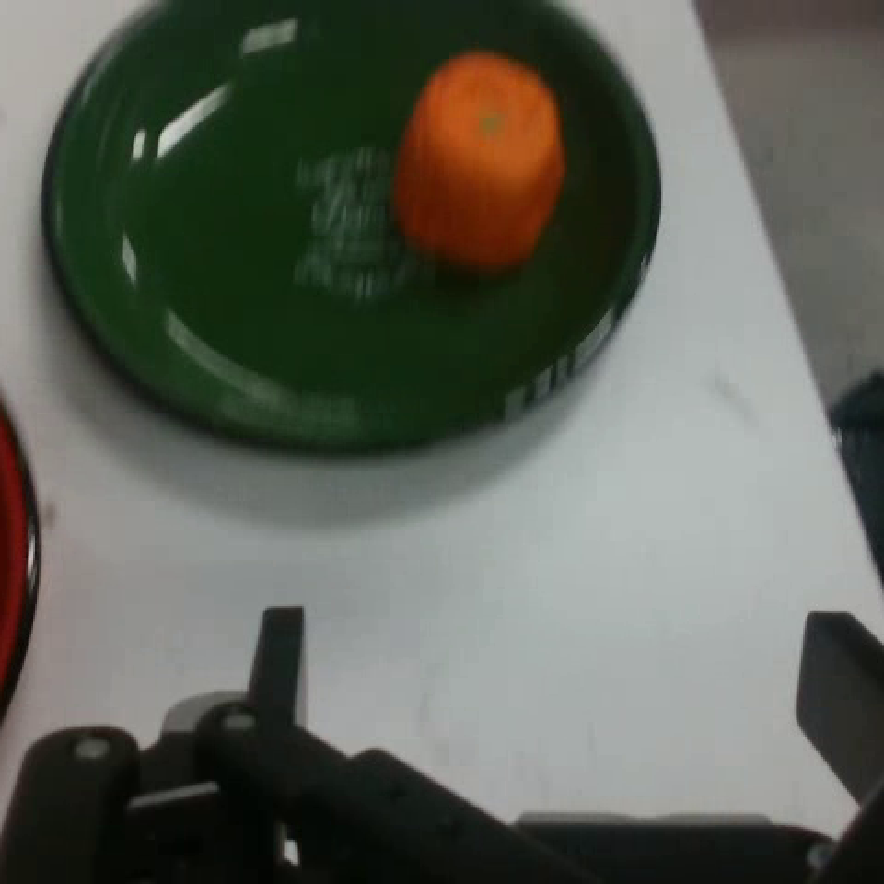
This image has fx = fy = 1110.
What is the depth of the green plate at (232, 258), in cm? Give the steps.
True size ≈ 21.6 cm
Edge pixels: (45, 224), (656, 224)
Size in the image = 656 − 45 = 611 px
Distance from the camera = focal length × true size / size in the image = 1110 × 21.6 / 611 = 39.2 cm
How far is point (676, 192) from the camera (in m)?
0.44
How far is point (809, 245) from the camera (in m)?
1.10
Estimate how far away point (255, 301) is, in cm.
41.3
